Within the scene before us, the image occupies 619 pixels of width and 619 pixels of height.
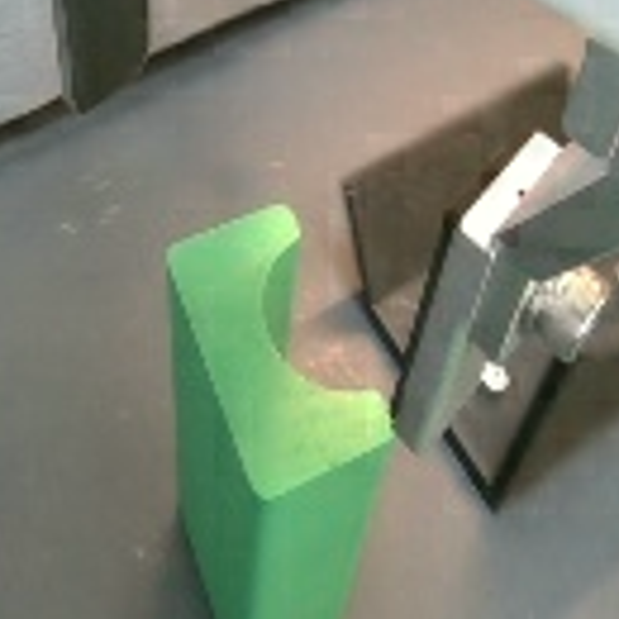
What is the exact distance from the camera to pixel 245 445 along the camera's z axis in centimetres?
16.4

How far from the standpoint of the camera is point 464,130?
323 mm

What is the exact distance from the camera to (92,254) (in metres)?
0.314

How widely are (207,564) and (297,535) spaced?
0.215 ft

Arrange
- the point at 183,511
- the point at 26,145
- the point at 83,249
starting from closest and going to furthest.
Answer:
the point at 183,511, the point at 83,249, the point at 26,145

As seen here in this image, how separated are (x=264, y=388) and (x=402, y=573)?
4.50 inches

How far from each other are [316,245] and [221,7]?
11.6cm

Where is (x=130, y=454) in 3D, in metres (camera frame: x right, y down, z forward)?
(-0.067, 0.041, 0.271)

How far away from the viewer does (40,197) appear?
32.6 centimetres

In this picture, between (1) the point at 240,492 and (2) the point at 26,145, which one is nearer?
(1) the point at 240,492

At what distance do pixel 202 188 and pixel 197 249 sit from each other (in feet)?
0.507

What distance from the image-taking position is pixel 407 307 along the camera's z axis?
12.27 inches

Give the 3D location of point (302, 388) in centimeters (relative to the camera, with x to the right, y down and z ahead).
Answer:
(-0.2, 1.4, 17.3)

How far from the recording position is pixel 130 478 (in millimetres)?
266

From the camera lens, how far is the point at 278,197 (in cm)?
34.2

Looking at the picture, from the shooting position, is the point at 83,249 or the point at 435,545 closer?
the point at 435,545

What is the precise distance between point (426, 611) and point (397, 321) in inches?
3.51

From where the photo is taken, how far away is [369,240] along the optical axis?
0.304m

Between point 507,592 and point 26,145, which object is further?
point 26,145

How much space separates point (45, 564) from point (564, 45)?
0.328 m

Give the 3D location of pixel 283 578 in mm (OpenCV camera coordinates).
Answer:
(-7, 52, 190)

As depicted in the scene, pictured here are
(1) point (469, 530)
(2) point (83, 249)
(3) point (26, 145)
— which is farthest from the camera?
(3) point (26, 145)

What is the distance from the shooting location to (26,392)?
0.277 metres
